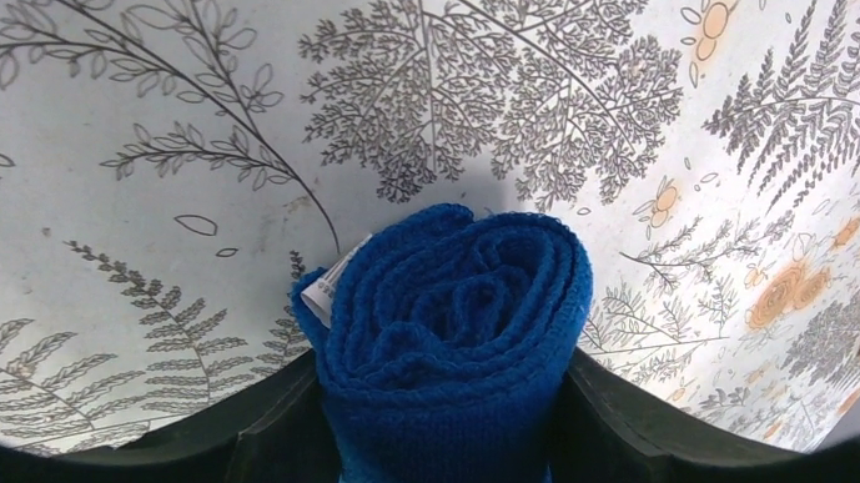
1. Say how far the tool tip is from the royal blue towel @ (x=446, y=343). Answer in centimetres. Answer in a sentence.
The gap between the jaw tips and the royal blue towel is about 3.4cm.
